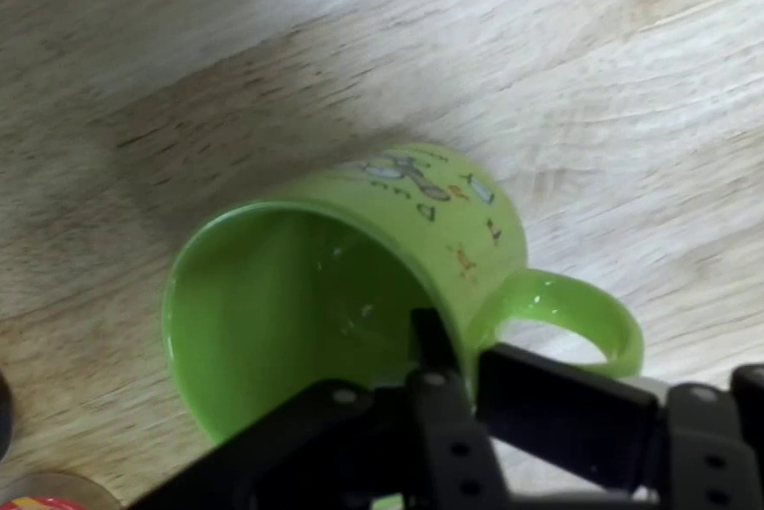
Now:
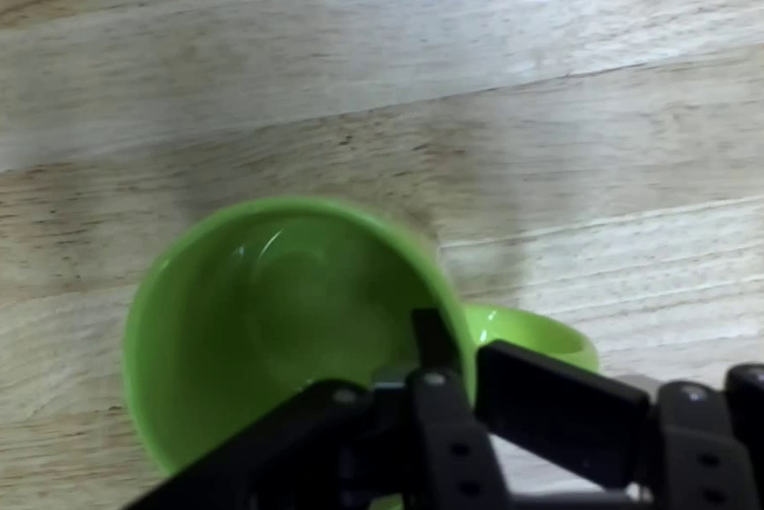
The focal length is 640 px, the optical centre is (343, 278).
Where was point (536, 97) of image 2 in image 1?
out of view
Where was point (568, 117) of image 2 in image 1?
out of view
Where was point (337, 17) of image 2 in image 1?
out of view
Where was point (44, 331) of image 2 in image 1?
hidden
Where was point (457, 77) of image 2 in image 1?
out of view
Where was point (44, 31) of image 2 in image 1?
out of view
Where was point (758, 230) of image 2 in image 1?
out of view
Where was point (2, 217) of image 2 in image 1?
[264, 94]
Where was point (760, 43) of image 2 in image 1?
out of view
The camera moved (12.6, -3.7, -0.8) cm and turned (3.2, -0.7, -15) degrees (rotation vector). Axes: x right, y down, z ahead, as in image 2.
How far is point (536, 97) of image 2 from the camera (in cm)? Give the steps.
Same point in image 1: out of view, so can't triangulate
Depth by eye ≈ 22.7 cm
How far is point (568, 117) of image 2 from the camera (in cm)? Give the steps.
Same point in image 1: out of view, so can't triangulate
Depth by eye ≈ 22.7 cm
